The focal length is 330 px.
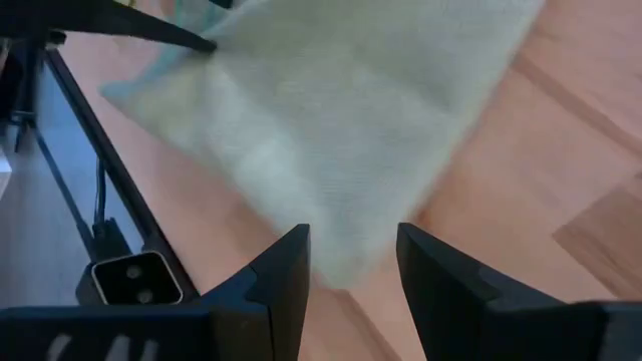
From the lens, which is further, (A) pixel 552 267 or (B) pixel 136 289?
(B) pixel 136 289

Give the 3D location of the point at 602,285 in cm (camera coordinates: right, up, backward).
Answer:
(10.3, -3.9, -12.0)

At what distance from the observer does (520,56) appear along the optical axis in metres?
0.132

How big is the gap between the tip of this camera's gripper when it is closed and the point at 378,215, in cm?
5.4

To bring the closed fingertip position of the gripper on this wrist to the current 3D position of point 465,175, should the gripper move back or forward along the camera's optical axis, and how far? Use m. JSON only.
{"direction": "forward", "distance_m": 0.033}

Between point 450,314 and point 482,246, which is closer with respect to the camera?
point 450,314

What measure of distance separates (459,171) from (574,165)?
41 millimetres

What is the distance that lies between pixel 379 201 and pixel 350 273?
0.041m

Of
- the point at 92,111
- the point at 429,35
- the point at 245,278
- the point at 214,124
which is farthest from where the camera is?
the point at 92,111

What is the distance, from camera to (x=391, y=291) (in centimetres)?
15.8

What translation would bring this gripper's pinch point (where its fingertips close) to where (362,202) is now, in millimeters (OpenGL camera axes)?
(8, 8, -55)

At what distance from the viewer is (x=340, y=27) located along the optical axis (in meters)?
0.170

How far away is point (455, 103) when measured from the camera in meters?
0.144

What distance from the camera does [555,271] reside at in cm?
12.7

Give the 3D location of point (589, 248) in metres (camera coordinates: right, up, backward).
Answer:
(0.100, -0.025, -0.122)

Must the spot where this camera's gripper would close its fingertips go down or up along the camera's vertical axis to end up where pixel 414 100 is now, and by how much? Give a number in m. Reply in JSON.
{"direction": "up", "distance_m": 0.056}

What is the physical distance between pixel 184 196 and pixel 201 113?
0.058m

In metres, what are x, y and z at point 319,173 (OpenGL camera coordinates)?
(-0.004, 0.004, -0.176)

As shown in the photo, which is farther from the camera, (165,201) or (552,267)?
(165,201)

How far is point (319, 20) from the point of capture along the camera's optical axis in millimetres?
176

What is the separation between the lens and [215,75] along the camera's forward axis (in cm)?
21.2

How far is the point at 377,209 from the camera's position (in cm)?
16.1

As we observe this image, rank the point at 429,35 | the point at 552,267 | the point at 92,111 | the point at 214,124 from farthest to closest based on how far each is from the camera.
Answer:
the point at 92,111
the point at 214,124
the point at 429,35
the point at 552,267

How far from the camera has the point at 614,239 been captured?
0.389 feet

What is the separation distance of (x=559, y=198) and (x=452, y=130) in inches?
1.93

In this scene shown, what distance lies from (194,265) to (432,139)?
0.175 metres
